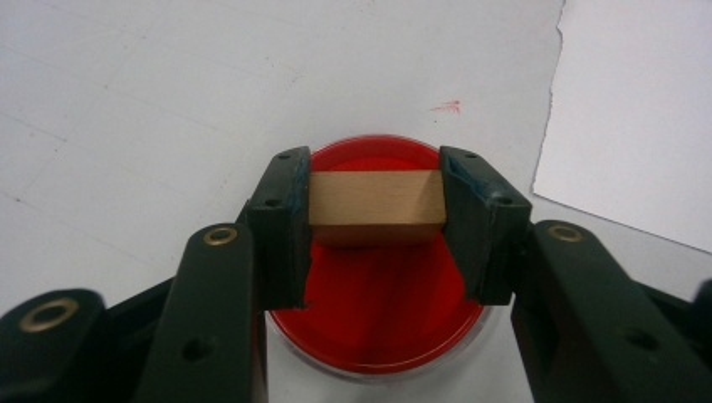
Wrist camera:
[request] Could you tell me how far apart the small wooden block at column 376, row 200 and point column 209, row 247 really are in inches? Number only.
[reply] 1.6
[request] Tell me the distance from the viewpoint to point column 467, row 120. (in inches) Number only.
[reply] 5.6
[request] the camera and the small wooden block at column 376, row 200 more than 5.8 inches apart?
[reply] no
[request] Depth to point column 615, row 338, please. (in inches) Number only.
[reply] 1.9
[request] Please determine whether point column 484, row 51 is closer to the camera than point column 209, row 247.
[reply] no
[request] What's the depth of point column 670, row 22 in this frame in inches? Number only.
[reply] 5.8
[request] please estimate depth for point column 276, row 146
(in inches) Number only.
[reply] 5.8
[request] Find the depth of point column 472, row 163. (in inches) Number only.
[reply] 3.6
